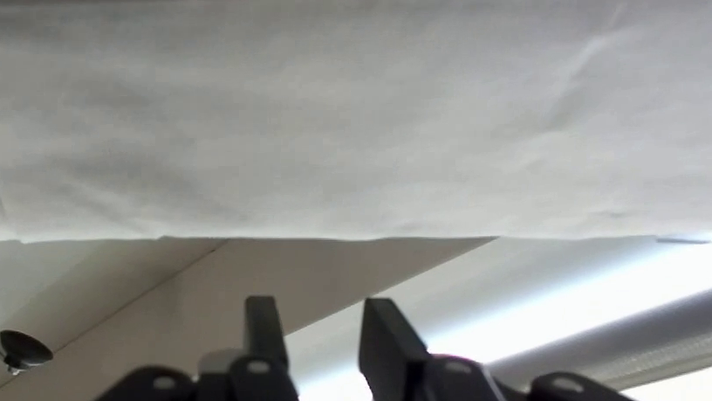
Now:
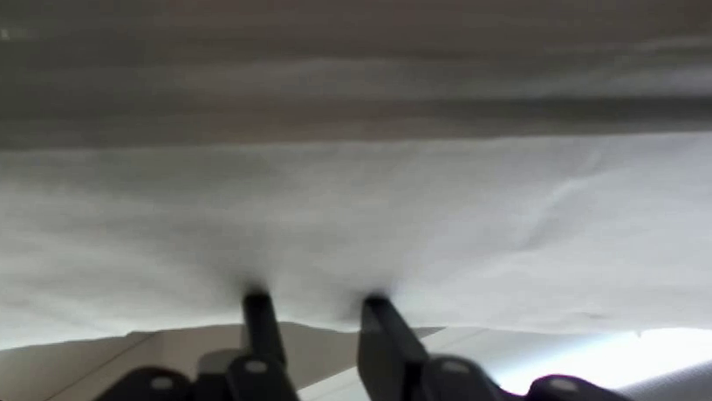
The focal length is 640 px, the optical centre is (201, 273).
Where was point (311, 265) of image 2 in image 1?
[351, 148]
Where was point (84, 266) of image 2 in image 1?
[133, 149]
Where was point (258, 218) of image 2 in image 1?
[304, 93]
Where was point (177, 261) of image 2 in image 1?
[223, 144]
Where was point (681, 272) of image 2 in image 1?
[708, 153]
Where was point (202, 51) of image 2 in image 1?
out of view
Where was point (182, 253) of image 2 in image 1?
[228, 134]
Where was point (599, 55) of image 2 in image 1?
out of view
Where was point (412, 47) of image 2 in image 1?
out of view
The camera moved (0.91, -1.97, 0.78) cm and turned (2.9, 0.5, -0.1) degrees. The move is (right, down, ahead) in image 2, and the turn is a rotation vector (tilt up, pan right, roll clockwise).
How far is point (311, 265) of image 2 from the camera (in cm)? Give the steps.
In image 1: (351, 148)
Lens distortion: small
Corrected for the turn = (351, 148) rotated by (-2.9, -0.5, 0.1) degrees = (344, 182)
Disparity in y = 182 - 265 = -83 px
Pixels from centre = 182 - 273 = -91 px
Depth = (focal length * move down - pixels from centre * move ahead) / disparity = (640 * (-1.97) - (-91) * 0.78) / (-83) = (-1260.8 - (-70.98)) / (-83) = -1189.82 / (-83) = 14.3 cm
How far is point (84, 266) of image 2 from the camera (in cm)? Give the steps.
In image 1: (133, 149)
Lens distortion: small
Corrected for the turn = (133, 149) rotated by (-2.9, -0.5, 0.1) degrees = (128, 182)
Disparity in y = 182 - 266 = -84 px
Pixels from centre = 182 - 273 = -91 px
Depth = (focal length * move down - pixels from centre * move ahead) / disparity = (640 * (-1.97) - (-91) * 0.78) / (-84) = (-1260.8 - (-70.98)) / (-84) = -1189.82 / (-84) = 14.2 cm
